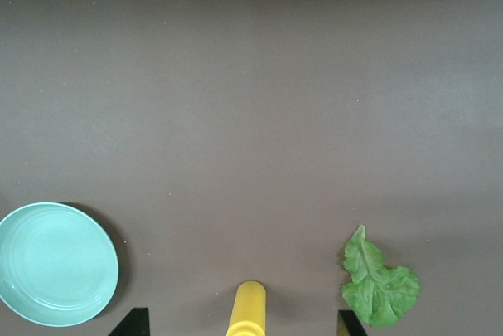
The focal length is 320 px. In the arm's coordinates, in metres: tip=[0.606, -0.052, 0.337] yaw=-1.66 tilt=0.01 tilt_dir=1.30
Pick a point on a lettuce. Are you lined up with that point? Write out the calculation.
Lettuce: pixel (378, 282)
Spot straight below the gripper: (259, 214)
Error right in the picture ≈ 0.185 m
Error up in the picture ≈ -0.109 m
Picture right, in the arm's axes = (cos(yaw), sin(yaw)) = (cos(-1.66), sin(-1.66)) = (-0.089, -0.996)
Picture up, in the arm's axes = (-sin(yaw), cos(yaw)) = (0.996, -0.089)
Move = error right * picture right + error up * picture up = 0.185 * (-0.089, -0.996) + (-0.109) * (0.996, -0.089) = (-0.125, -0.175) m
Target = tip + move = (0.606, -0.052) + (-0.125, -0.175) = (0.481, -0.227) m
Length of the move = sqrt((-0.125)^2 + (-0.175)^2) = 0.215 m
Lined up (within 0.02 m)? 0.215 >= 0.02, so no
